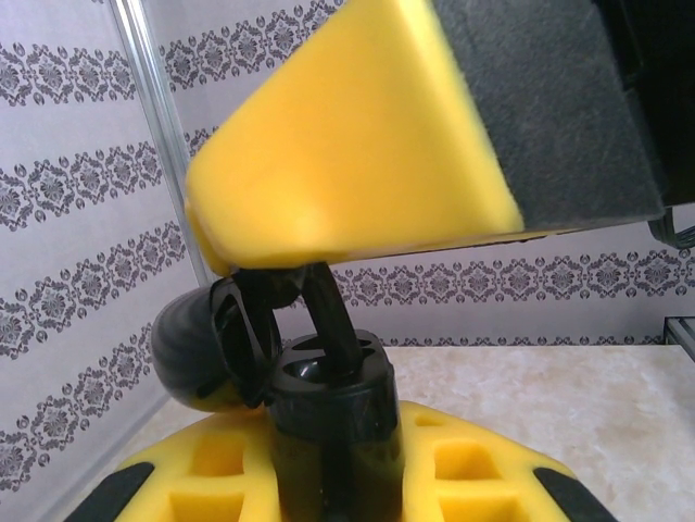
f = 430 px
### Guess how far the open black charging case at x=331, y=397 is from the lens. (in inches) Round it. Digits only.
2

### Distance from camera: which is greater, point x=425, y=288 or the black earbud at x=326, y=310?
point x=425, y=288

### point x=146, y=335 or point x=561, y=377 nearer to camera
point x=561, y=377

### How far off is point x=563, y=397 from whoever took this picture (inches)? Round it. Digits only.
20

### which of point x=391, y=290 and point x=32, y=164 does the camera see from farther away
point x=391, y=290

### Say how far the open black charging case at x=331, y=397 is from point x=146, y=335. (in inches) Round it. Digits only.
27

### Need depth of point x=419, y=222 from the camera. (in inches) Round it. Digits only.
2

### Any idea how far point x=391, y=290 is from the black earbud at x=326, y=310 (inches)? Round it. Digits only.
26

